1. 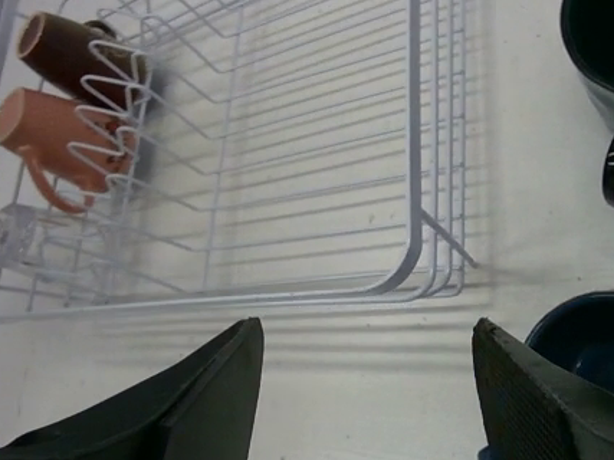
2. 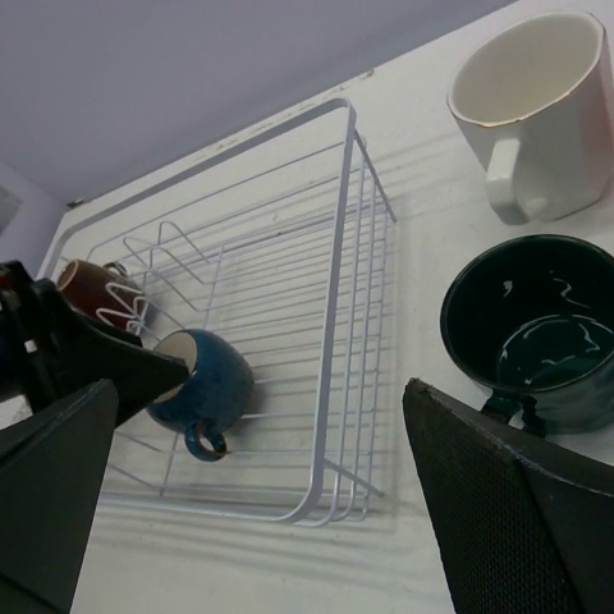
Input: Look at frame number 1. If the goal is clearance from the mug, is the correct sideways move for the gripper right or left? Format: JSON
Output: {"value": "right"}
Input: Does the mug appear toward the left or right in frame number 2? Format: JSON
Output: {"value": "right"}
